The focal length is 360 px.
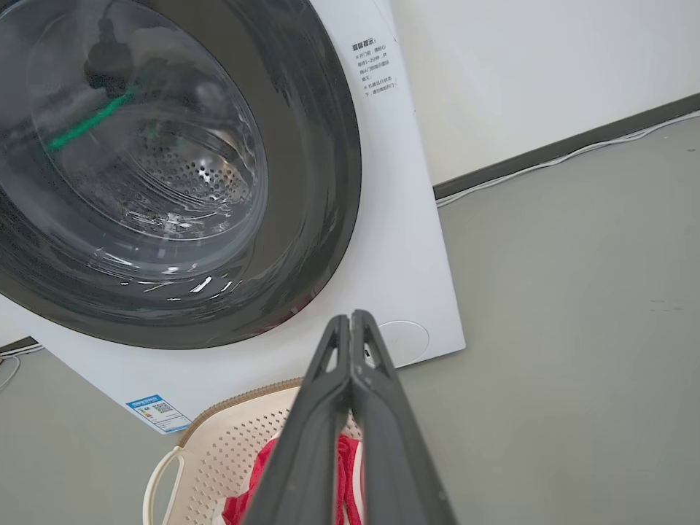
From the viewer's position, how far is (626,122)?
0.797 metres

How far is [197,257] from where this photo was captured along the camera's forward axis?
1.460 ft

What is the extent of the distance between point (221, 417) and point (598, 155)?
913 millimetres

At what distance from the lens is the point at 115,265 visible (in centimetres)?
44.9

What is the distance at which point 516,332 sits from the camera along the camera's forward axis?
22.26 inches

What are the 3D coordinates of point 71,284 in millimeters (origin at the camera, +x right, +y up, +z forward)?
(-352, -27, 442)

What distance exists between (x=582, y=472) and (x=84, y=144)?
0.671 metres

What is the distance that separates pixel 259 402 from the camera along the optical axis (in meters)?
0.520

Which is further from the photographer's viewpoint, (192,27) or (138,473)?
(138,473)

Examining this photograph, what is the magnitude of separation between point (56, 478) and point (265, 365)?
1.935 feet

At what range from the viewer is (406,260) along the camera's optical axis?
45.3cm

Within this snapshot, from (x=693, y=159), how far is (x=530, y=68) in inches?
13.96

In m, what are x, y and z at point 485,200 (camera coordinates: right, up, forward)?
(0.313, 0.144, 0.832)

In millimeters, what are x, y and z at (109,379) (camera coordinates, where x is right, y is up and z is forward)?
(-391, -191, 570)

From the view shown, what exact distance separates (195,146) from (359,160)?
0.632ft

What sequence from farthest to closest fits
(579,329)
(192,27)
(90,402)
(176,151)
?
(90,402) → (579,329) → (176,151) → (192,27)

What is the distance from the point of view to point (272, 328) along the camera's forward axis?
479 millimetres

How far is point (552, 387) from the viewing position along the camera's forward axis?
0.486 metres

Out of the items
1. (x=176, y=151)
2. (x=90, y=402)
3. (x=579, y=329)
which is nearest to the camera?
(x=176, y=151)

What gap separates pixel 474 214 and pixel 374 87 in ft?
1.789

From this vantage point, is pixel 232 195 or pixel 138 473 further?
pixel 138 473

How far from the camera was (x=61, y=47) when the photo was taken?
1.009ft
